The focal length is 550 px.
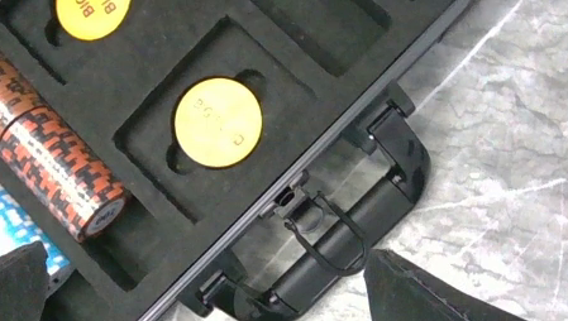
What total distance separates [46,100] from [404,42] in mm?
192

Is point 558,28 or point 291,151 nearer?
point 291,151

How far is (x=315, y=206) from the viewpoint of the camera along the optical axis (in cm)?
29.6

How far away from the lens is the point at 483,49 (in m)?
0.327

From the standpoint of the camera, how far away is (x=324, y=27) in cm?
30.4

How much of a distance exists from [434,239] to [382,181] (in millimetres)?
49

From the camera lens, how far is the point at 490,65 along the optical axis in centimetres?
32.6

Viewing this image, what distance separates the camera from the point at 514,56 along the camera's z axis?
0.326 meters

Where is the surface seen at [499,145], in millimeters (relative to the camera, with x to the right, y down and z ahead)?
(119, -8, 322)

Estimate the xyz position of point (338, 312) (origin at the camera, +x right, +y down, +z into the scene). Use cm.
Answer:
(3.1, 8.9, 32.2)

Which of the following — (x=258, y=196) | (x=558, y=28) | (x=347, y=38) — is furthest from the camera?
(x=558, y=28)

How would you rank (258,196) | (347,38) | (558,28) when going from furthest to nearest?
(558,28)
(347,38)
(258,196)

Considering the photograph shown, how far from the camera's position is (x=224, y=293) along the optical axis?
0.286 m

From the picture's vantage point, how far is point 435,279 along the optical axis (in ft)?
0.391

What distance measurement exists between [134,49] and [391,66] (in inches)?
5.25

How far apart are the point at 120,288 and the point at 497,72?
0.241m

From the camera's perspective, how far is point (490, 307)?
104 millimetres

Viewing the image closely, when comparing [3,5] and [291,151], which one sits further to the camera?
[3,5]

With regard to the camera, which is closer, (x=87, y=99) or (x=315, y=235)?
(x=87, y=99)

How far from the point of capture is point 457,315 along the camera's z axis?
0.097 meters

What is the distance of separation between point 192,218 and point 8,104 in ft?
0.380

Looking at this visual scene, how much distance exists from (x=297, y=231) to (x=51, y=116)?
0.148 meters

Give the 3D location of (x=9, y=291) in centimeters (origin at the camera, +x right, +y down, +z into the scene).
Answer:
(-6.3, 3.0, 11.8)
